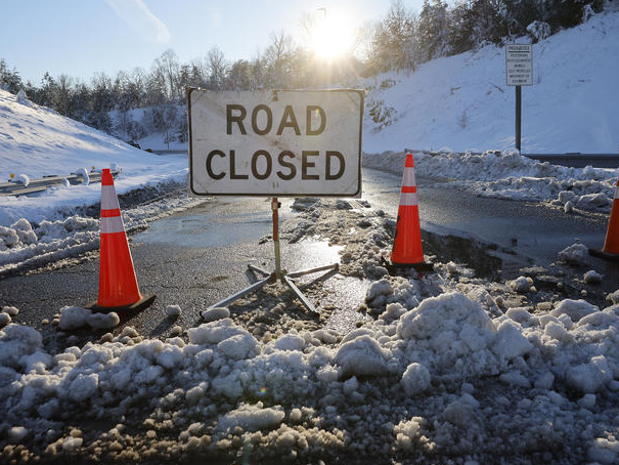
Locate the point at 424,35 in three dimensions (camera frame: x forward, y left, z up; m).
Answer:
(49.49, -13.11, 22.58)

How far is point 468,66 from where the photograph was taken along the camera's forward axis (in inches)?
1537

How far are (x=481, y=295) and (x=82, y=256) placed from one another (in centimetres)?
440

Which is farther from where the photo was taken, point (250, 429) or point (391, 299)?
point (391, 299)

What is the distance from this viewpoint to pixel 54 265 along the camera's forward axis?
15.3ft

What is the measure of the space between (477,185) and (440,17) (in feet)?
149

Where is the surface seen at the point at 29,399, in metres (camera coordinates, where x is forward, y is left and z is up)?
(1.98, 1.33, -0.79)

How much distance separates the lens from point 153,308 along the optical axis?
11.1 feet

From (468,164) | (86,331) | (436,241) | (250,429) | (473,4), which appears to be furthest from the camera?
(473,4)

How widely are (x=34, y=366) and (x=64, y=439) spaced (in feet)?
2.12

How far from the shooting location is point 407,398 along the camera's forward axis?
6.66 feet

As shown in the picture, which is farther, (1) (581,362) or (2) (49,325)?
(2) (49,325)

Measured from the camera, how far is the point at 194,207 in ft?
29.8

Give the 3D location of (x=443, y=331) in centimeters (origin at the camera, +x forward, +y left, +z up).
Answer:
(239, -74, -55)

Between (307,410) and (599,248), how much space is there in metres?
4.53

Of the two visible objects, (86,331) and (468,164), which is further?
(468,164)

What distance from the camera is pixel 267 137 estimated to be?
3657 mm

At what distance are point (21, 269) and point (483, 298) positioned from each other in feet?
14.9

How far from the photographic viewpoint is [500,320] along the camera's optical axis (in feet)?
8.91

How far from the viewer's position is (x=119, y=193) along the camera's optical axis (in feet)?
36.6

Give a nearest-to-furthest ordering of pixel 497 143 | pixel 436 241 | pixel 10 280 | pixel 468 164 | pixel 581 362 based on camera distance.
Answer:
pixel 581 362, pixel 10 280, pixel 436 241, pixel 468 164, pixel 497 143

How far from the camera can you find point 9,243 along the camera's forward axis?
5.33m

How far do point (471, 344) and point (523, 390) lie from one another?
1.05ft
